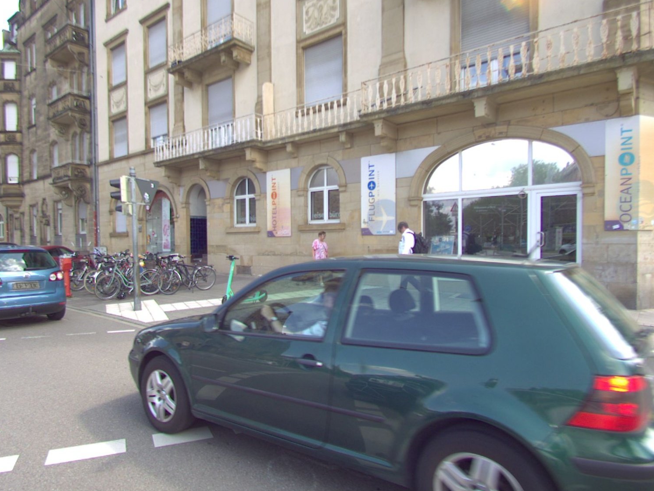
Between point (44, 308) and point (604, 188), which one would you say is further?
point (604, 188)

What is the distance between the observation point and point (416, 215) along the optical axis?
1202 cm

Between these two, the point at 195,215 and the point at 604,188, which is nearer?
the point at 604,188

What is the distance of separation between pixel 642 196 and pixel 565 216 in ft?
4.56

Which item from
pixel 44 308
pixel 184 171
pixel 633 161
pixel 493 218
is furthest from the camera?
pixel 184 171

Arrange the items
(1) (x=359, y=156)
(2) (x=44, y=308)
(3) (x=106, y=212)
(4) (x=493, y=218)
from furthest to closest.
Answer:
(3) (x=106, y=212) → (4) (x=493, y=218) → (1) (x=359, y=156) → (2) (x=44, y=308)

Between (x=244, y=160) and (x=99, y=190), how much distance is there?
1130 cm

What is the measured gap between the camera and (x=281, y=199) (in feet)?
48.5

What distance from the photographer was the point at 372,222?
12742mm

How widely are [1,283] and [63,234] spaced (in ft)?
69.3

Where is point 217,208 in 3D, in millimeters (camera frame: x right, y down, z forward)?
(-4318, -1409, 16829)

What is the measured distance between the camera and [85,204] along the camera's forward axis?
23.1 m

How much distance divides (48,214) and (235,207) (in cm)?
1763

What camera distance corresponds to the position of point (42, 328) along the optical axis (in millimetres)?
7890

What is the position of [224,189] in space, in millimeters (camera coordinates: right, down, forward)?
(-3946, -2086, 16585)

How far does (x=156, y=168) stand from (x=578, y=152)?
1470cm

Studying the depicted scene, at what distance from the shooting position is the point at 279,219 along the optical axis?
1487 cm

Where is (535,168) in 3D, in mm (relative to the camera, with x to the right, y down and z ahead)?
(4728, -1700, 10541)

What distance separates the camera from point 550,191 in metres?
10.4

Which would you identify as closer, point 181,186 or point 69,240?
point 181,186

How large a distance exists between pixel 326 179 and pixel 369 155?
5.83 ft

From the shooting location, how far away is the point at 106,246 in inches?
871

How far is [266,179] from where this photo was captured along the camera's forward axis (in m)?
15.1
